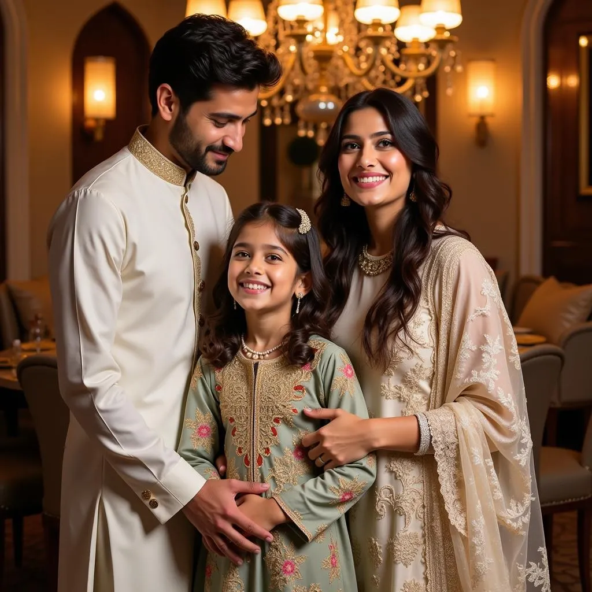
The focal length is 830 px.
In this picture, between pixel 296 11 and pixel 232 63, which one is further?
pixel 296 11

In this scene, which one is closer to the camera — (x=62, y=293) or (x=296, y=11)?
(x=62, y=293)

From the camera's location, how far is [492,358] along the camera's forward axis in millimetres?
1817

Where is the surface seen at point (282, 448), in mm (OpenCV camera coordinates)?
(-28, 333, 1809)

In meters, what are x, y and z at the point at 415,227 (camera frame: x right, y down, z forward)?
(0.28, -0.16, 1.96)

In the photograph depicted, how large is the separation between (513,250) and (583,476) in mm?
3249

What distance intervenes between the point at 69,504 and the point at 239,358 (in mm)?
502

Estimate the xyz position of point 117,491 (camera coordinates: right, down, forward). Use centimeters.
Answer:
(-39, 42, 180)

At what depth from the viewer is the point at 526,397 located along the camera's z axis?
2.97 m

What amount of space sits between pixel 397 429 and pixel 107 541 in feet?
2.18

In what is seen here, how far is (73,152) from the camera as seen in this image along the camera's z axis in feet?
20.6

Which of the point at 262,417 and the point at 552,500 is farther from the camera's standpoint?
the point at 552,500

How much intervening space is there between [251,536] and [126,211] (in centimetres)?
74

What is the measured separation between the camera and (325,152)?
81.0 inches

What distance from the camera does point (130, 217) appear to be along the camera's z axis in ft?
5.83

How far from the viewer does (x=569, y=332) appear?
436 cm

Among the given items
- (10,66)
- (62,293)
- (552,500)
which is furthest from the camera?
(10,66)

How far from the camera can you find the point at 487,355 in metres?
1.82

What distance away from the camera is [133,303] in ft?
5.87

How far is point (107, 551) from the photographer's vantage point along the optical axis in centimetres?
178

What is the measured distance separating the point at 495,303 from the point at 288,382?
19.6 inches

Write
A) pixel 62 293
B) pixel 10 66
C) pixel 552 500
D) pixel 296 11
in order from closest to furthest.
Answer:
pixel 62 293
pixel 552 500
pixel 296 11
pixel 10 66

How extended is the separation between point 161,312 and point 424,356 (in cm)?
60
